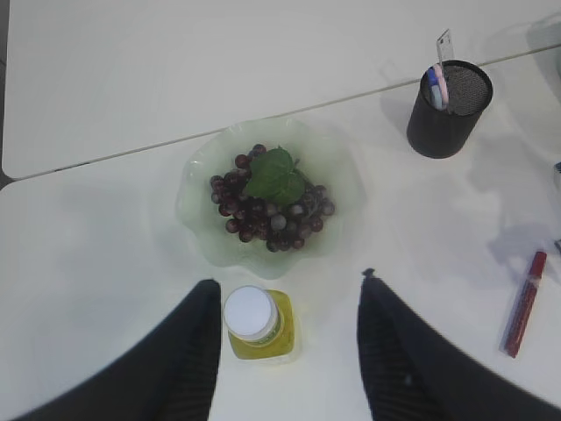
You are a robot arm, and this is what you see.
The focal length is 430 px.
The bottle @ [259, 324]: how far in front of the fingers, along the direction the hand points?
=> Roughly 17.1 centimeters
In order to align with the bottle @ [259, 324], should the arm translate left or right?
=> Left
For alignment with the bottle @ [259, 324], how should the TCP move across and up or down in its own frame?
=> Left: 2.0 centimeters; down: 13.5 centimeters
